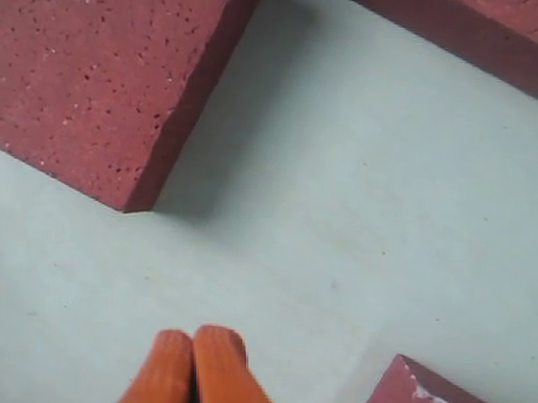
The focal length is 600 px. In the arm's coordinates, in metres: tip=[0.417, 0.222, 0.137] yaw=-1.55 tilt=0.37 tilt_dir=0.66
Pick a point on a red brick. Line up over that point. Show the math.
Red brick: at (508, 10)
Going straight down, the gripper lands at: (266, 264)
Offset right in the image: about 0.083 m
Offset up in the image: about 0.097 m
Image right, in the arm's axes = (cos(yaw), sin(yaw)) = (cos(-1.55), sin(-1.55)) = (0.021, -1.000)
Image up, in the arm's axes = (-sin(yaw), cos(yaw)) = (1.000, 0.021)
Move = offset right * image right + offset up * image up = 0.083 * (0.021, -1.000) + 0.097 * (1.000, 0.021) = (0.099, -0.081) m
New position = tip + move = (0.417, 0.222) + (0.099, -0.081) = (0.516, 0.141) m
Length of the move = sqrt(0.099^2 + (-0.081)^2) = 0.128 m
Lined up before moving (within 0.02 m)? 0.128 >= 0.02, so no
